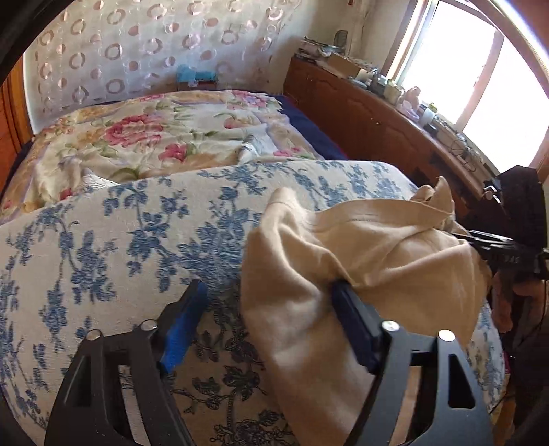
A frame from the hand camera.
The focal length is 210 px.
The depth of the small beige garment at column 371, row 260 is 11.7 centimetres.
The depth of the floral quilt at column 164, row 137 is 62.2 centimetres.
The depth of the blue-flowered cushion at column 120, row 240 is 11.9 centimetres.
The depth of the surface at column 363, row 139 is 119.1 centimetres.
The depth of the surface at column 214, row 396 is 8.4 centimetres.
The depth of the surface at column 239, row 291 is 12.4 centimetres.
